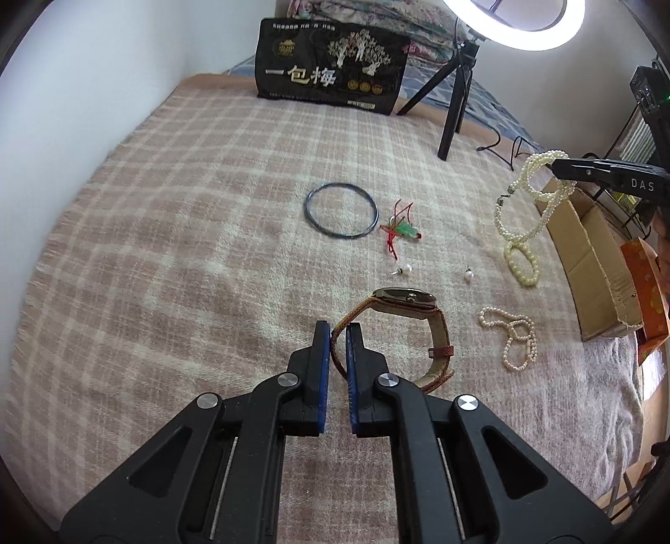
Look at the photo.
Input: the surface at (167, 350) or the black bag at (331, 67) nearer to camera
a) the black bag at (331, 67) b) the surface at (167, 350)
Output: b)
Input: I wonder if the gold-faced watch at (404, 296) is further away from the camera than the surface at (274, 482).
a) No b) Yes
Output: b)
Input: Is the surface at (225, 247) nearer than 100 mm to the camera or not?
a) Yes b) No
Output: b)
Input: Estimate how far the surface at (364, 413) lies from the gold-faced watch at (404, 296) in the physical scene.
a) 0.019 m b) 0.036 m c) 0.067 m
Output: c)
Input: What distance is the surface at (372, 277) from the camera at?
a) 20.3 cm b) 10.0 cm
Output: a)
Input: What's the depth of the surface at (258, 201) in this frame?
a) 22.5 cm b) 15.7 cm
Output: a)
